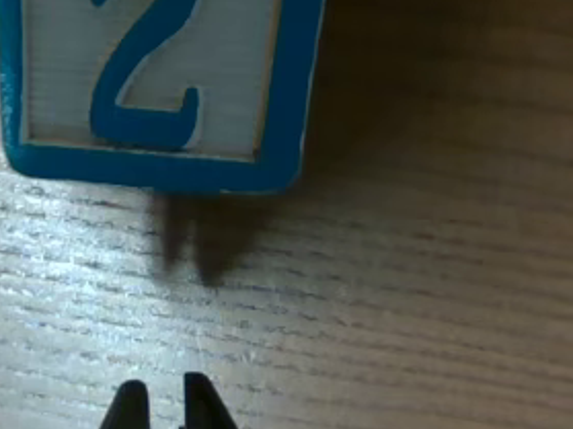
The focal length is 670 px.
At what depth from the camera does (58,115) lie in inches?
2.49

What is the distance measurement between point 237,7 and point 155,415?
0.084 m

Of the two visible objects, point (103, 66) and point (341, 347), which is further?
point (341, 347)

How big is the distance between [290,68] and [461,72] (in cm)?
3.9

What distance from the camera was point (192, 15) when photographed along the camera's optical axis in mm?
60

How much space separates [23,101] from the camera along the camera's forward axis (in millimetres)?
62

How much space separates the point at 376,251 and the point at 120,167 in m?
0.052

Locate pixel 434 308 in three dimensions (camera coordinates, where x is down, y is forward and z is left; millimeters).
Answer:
(15, 114, -23)

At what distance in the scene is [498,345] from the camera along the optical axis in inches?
4.68

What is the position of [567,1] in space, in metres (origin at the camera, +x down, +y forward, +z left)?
(-0.027, 0.093, -0.035)

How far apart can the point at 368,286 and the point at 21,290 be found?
0.185ft

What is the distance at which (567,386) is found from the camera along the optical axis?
124 millimetres

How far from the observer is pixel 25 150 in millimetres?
65

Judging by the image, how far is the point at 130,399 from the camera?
0.274ft

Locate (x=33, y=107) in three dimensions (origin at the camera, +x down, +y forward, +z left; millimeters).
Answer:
(-11, 63, 25)

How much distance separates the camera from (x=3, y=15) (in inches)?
2.26

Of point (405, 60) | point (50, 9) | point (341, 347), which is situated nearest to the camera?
point (50, 9)

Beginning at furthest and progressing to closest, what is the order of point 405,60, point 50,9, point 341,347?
point 341,347 → point 405,60 → point 50,9

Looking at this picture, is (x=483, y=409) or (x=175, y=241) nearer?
(x=175, y=241)

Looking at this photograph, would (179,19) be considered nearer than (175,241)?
Yes

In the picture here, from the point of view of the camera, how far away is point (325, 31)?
9.1cm

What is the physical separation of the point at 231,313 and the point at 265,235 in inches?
0.61
